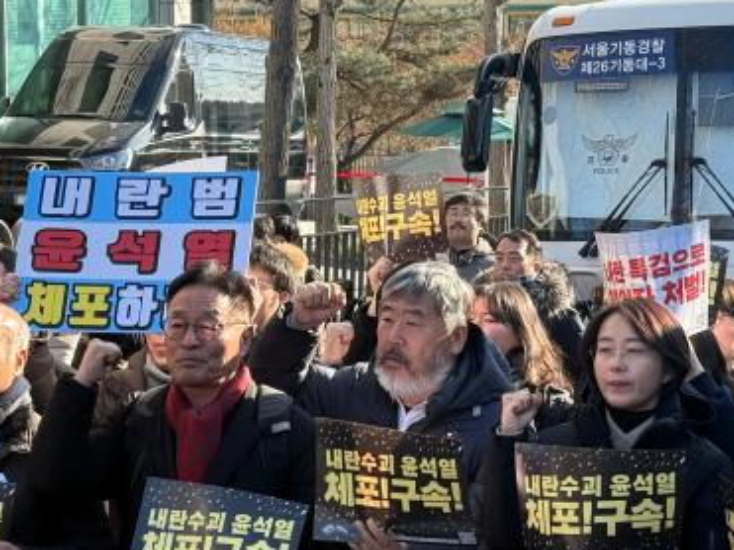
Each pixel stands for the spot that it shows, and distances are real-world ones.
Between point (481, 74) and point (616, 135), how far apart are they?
115cm

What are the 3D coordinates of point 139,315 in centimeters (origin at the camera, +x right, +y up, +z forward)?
(-78, -14, 703)

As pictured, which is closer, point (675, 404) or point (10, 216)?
point (675, 404)

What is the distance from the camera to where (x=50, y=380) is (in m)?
6.70

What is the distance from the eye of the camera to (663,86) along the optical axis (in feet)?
45.9

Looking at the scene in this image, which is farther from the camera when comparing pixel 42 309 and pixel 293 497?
pixel 42 309

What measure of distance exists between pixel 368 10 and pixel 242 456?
3300 centimetres

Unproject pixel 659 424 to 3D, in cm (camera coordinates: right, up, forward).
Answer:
(77, -39, 545)

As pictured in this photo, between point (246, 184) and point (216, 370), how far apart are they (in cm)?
185

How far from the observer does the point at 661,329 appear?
5.56m

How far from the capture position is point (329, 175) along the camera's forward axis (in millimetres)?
25288

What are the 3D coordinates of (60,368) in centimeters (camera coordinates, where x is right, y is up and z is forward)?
(-99, -30, 662)

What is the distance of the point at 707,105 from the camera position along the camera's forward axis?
13766 millimetres

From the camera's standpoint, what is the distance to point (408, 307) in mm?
5874

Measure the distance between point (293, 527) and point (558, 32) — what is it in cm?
960

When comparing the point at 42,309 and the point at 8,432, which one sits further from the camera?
the point at 42,309

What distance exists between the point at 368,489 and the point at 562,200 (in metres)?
9.01

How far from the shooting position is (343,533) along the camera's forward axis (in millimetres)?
5301

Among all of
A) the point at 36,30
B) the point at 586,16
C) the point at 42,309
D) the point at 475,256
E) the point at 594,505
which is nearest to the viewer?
the point at 594,505

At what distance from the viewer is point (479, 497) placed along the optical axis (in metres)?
5.43

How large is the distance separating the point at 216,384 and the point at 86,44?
19980 mm

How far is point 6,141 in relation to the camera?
24051 mm

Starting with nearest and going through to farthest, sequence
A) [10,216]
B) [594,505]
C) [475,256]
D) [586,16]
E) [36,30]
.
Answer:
[594,505] < [475,256] < [586,16] < [10,216] < [36,30]
